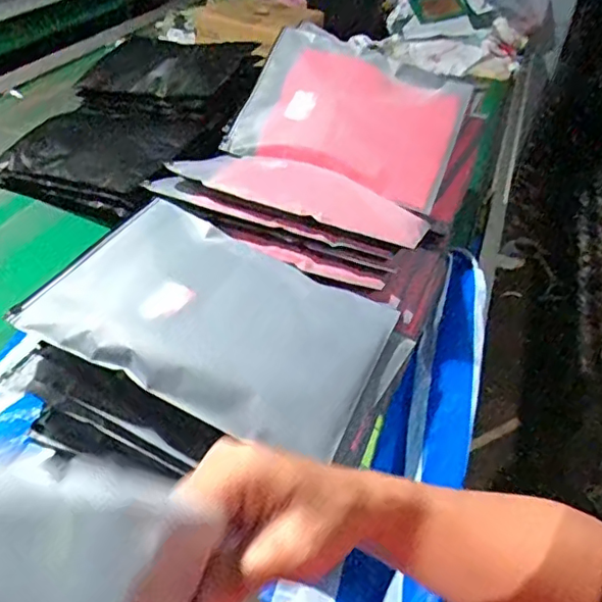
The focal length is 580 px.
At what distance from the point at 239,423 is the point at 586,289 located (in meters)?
2.116

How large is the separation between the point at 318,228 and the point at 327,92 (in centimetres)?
32.4

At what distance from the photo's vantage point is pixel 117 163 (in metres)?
1.042

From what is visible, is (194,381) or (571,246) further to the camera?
(571,246)

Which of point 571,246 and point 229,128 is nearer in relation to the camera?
point 229,128

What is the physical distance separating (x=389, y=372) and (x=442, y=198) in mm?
450

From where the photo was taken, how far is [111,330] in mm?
572

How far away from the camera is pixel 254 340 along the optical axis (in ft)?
2.024

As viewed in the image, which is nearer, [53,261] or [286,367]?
[286,367]

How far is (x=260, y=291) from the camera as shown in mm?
673

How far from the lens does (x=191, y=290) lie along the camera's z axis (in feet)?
2.075

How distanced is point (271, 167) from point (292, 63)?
0.253 m

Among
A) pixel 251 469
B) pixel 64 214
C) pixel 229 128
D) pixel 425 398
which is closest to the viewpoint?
pixel 251 469

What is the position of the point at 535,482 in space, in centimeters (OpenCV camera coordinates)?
(75.3, 58.2, 186.2)

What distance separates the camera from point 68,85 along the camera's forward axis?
4.334ft

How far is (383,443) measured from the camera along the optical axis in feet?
2.303

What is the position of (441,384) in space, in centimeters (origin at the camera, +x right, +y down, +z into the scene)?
(18.2, 10.8, 75.1)

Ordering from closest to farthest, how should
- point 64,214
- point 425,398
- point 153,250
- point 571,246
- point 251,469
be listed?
point 251,469 → point 153,250 → point 425,398 → point 64,214 → point 571,246

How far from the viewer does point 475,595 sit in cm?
36.4

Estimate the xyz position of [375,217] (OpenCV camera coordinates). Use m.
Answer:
(0.096, -0.107, 0.742)

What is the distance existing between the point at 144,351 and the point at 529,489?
167.4 centimetres

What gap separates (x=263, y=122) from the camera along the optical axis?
92.4cm

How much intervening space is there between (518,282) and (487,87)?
1011 millimetres
